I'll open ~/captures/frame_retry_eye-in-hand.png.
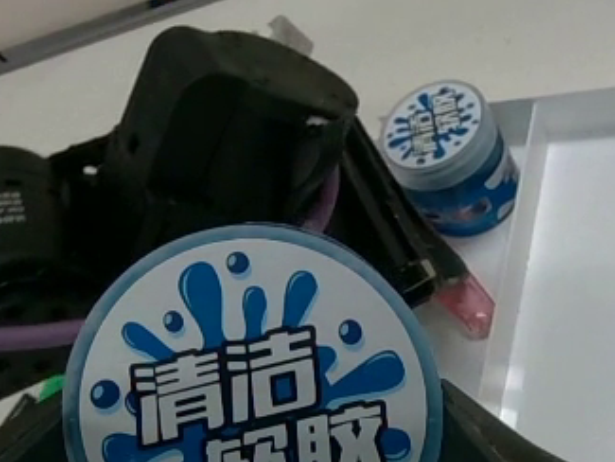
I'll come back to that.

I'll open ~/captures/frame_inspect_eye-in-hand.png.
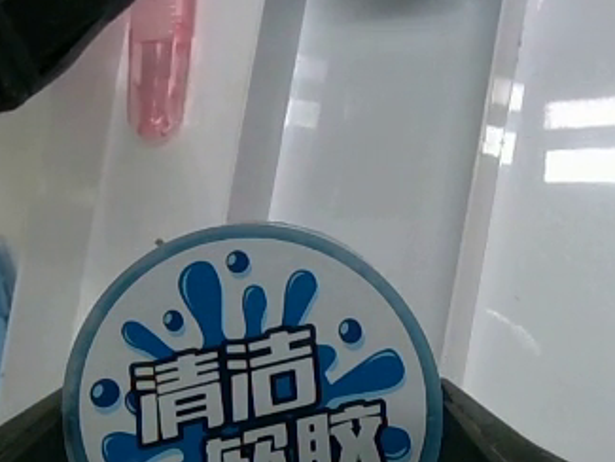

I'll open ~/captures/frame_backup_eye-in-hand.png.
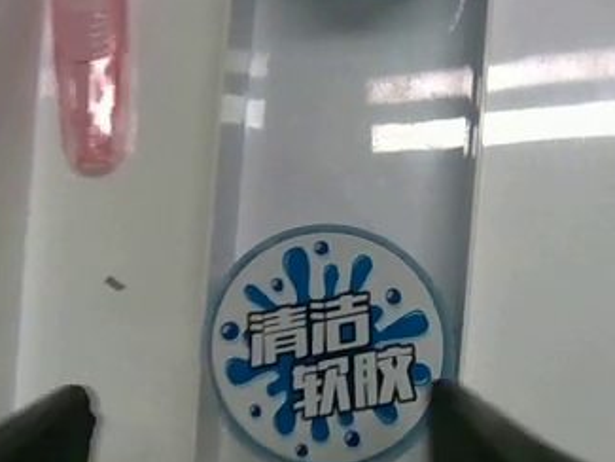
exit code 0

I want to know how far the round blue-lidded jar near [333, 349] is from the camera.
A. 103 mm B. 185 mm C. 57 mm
B
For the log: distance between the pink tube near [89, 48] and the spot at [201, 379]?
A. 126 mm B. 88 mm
A
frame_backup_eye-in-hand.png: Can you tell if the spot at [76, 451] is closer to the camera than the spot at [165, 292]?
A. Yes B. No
A
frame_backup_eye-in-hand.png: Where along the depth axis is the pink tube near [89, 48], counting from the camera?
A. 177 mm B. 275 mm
B
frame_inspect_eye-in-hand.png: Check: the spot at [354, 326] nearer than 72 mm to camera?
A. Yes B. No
B
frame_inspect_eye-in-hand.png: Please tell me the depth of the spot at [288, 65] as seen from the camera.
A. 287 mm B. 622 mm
A
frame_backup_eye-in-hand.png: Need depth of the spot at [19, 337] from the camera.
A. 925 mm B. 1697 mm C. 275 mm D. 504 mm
C
